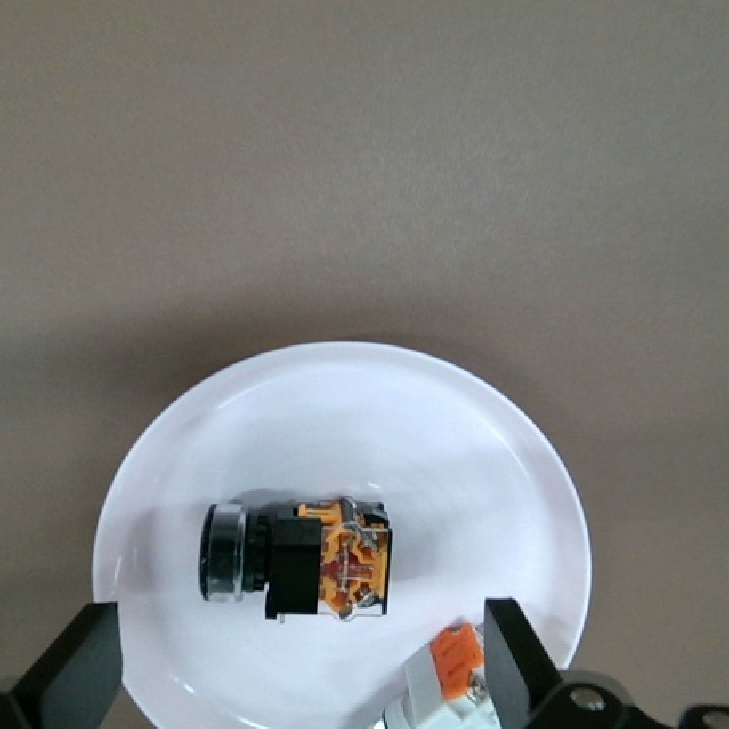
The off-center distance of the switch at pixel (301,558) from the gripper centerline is 3 mm left.
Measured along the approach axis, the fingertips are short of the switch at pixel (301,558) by 53 mm.
